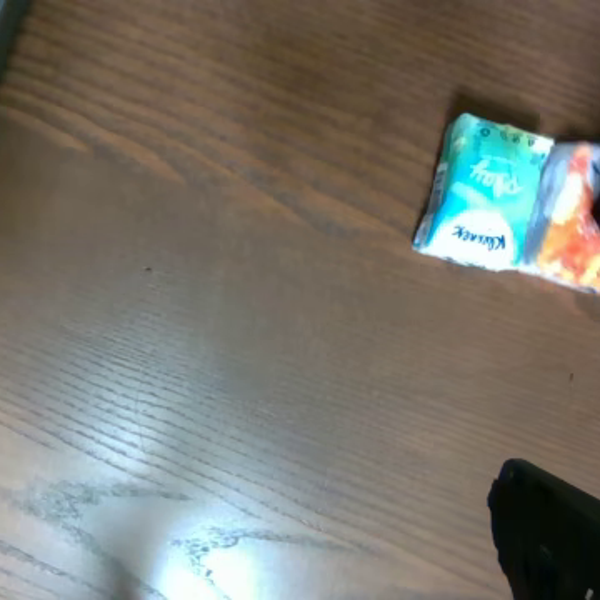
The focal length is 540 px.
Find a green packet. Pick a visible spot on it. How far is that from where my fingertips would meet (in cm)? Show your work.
Where the fingertips would meet: pixel (219, 493), depth ~ 9.5 cm
Green packet: pixel (484, 192), depth ~ 28.3 cm
Ahead = object depth - fingertip depth = 28.3 - 9.5 = 18.8 cm
Right of the fingertips ~ 13.7 cm
Down from the fingertips ~ -9.1 cm
Straight-line distance = sqrt(ahead**2 + right**2 + down**2) = sqrt(18.8**2 + 13.7**2 + (-9.1)**2) = 25.0 cm
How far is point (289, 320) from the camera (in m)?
0.326
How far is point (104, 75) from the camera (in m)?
0.318
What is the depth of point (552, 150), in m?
0.285
